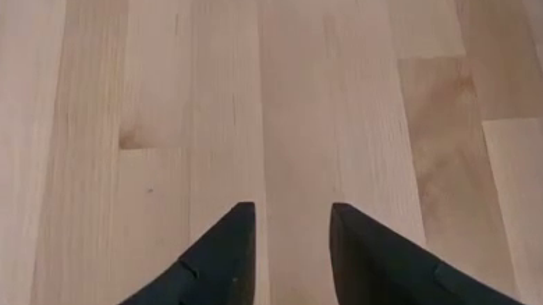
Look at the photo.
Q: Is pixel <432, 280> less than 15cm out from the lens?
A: yep
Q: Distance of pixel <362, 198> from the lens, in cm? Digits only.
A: 27.9
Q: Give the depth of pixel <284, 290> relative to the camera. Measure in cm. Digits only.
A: 26.1
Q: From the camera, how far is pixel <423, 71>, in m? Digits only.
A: 0.307
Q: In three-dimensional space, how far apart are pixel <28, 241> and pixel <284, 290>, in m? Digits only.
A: 0.159
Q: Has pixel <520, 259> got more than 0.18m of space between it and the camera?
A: yep
